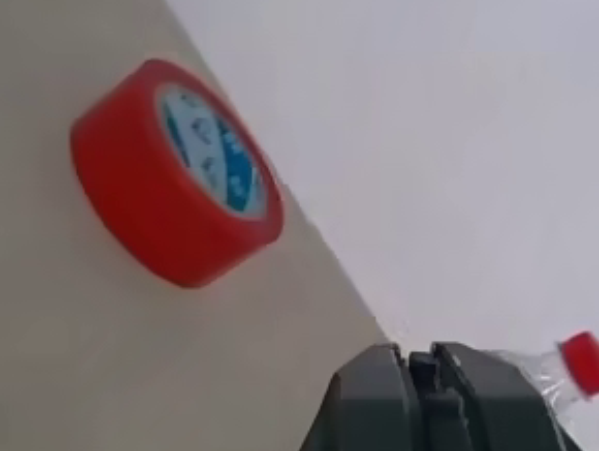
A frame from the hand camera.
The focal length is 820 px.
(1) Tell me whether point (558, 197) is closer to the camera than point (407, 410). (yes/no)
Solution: No
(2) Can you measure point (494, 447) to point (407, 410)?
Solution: 0.9 cm
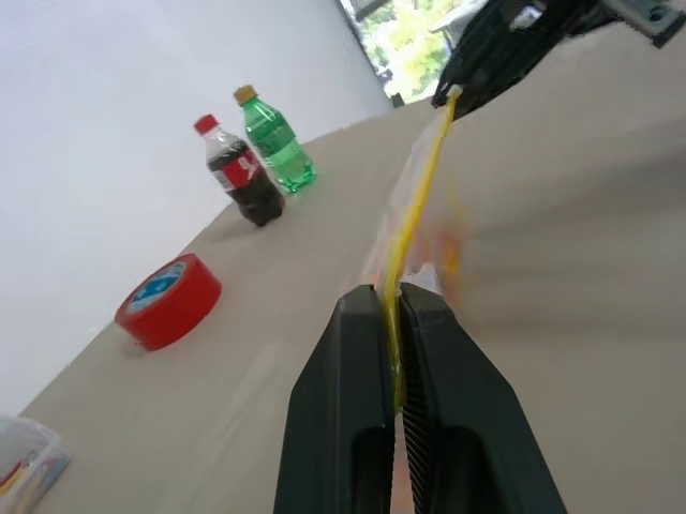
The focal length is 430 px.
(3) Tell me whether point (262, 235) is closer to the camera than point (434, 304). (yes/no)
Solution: No
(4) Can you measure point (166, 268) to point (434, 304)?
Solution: 49.6 cm
